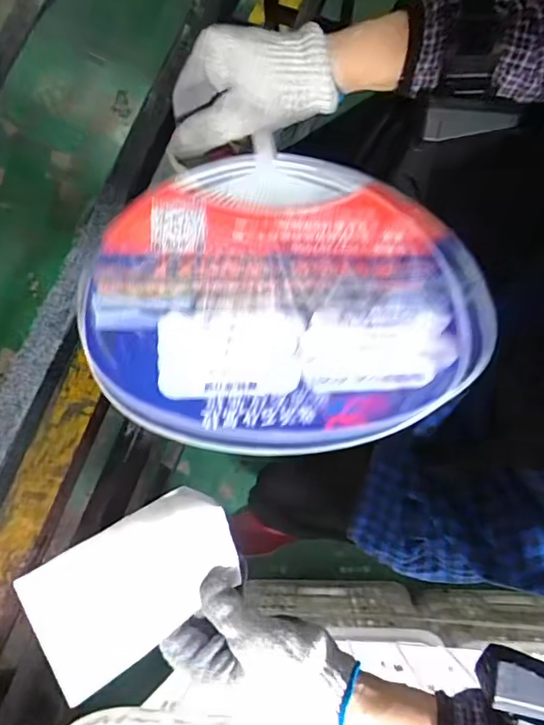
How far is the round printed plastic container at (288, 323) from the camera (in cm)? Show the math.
Opposite edges: (79, 305), (494, 305)
Real span ≈ 25.4 cm
Span in pixels = 494 - 79 = 415 px
Focal length ≈ 510 px
Depth = focal length * real span / span in pixels = 510 * 25.4 / 415 = 31.2 cm
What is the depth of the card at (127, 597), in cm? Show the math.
Opposite edges: (40, 646), (231, 536)
Real span ≈ 15.1 cm
Span in pixels = sqrt((231 - 40)^2 + (646 - 536)^2) = 220 px
Depth = focal length * real span / span in pixels = 510 * 15.1 / 220 = 35.0 cm
